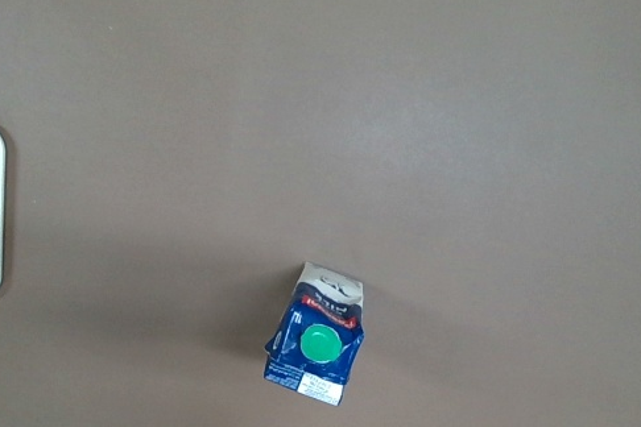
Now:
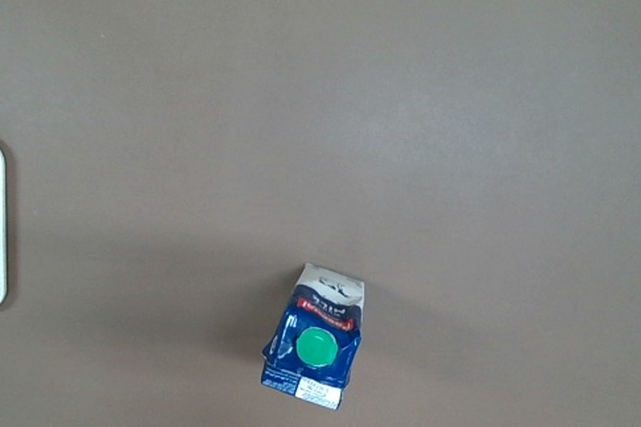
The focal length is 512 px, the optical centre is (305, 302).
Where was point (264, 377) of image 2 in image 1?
[267, 372]
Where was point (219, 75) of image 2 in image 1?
[227, 73]
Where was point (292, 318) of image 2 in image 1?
[296, 314]
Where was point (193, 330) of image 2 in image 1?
[190, 325]
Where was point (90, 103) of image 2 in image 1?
[95, 94]
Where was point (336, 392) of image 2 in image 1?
[338, 388]
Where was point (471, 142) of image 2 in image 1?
[471, 150]
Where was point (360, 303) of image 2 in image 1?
[360, 303]
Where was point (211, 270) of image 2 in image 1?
[211, 266]
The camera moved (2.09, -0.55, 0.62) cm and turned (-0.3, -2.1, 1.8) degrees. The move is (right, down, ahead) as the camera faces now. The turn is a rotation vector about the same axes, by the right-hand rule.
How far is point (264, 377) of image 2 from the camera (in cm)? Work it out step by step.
Match in image 1: (267, 372)
Lens distortion: small
Corrected for the turn = (267, 372) rotated by (0.3, 2.1, -1.8) degrees = (288, 370)
Disparity in x = 288 - 264 = 24 px
Pixels from centre = 288 - 305 = -17 px
Depth = (focal length · move right - pixels from centre · move ahead) / disparity = (512 · 2.09 - (-17) · 0.62) / 24 = (1070.08 - (-10.54)) / 24 = 1080.62 / 24 = 45.0 cm
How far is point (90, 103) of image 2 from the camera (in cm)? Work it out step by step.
Match in image 1: (95, 94)
Lens distortion: small
Corrected for the turn = (95, 94) rotated by (0.3, 2.1, -1.8) degrees = (110, 100)
Disparity in x = 110 - 90 = 20 px
Pixels from centre = 110 - 305 = -195 px
Depth = (focal length · move right - pixels from centre · move ahead) / disparity = (512 · 2.09 - (-195) · 0.62) / 20 = (1070.08 - (-120.9)) / 20 = 1190.98 / 20 = 59.5 cm
